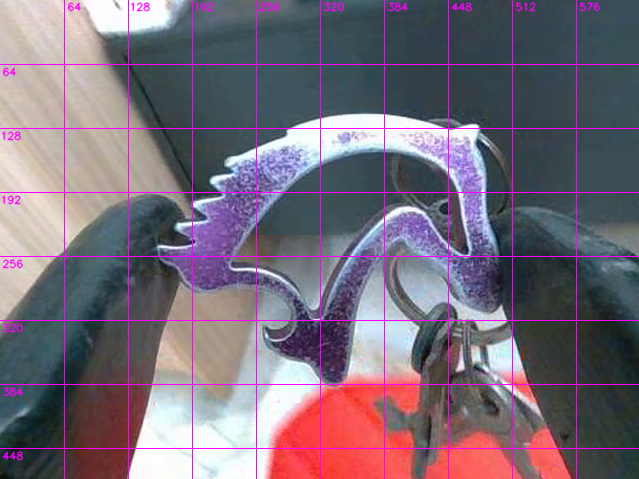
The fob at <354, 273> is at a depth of 9.2 cm.
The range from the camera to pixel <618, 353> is 6.4 cm.
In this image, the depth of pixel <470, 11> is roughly 47.5 cm.
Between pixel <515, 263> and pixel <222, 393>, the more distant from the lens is pixel <222, 393>.
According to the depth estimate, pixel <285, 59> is 55.7 cm from the camera.
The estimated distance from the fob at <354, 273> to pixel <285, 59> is 50.7 cm.
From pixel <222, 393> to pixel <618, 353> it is 80.6 cm.
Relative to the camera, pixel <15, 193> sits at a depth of 56.1 cm.
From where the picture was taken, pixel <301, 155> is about 8.5 cm away.
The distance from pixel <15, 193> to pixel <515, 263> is 59.3 cm.
